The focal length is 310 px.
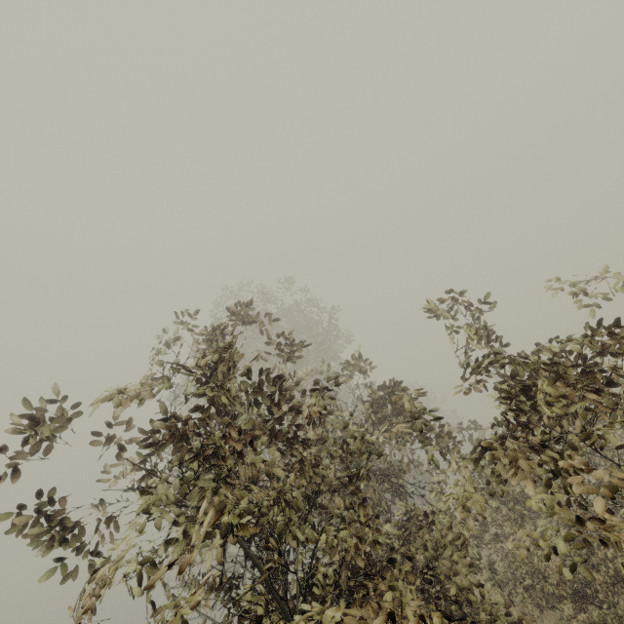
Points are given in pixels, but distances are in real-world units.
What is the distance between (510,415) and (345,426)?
2.14 meters

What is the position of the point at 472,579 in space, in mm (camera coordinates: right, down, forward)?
(2269, 3786, 4414)

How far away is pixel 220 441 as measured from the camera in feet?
7.91

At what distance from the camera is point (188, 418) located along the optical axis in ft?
9.39

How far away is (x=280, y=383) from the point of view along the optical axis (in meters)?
3.30

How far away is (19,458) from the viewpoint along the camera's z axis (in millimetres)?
2812

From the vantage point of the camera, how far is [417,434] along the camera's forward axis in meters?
5.64

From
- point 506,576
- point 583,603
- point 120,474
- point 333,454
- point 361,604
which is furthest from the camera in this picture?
point 506,576

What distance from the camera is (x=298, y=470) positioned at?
344 cm

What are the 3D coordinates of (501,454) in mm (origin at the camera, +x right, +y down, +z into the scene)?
(1749, 1317, 2877)

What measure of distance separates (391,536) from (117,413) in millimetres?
3462

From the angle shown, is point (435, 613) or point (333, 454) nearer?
point (435, 613)

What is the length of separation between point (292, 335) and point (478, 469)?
116 inches

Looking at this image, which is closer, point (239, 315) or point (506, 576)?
point (239, 315)

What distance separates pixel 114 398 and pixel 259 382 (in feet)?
4.11

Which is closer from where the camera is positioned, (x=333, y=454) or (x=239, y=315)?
(x=333, y=454)

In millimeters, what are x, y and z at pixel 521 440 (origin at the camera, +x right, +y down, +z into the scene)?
(2033, 1246, 3033)

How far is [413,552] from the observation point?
16.7 ft

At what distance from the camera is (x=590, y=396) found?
273 centimetres

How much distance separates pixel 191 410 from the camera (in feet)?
9.52

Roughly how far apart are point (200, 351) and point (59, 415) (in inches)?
78.7

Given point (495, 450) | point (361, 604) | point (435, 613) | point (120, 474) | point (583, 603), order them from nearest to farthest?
point (435, 613)
point (495, 450)
point (361, 604)
point (120, 474)
point (583, 603)
